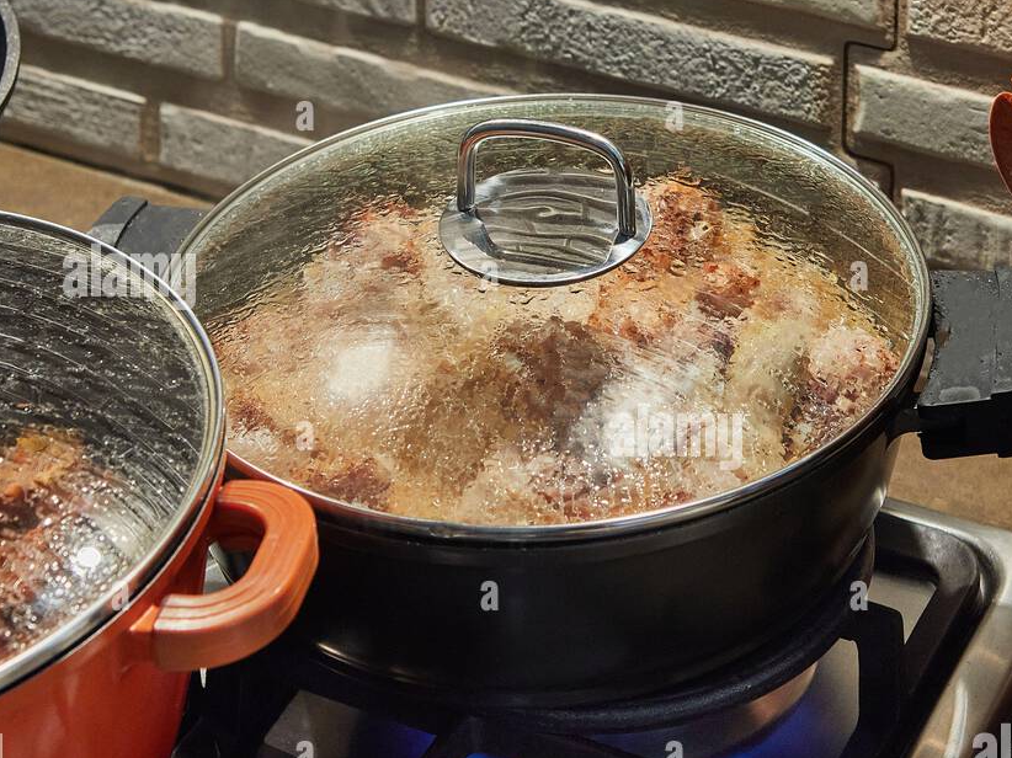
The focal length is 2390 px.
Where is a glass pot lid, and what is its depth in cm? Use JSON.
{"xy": [553, 314], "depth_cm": 87.2}
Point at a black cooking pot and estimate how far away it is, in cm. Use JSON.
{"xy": [648, 556], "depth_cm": 82.1}
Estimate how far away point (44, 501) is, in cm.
80.9
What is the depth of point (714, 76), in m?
1.25
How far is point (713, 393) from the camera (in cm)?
86.5
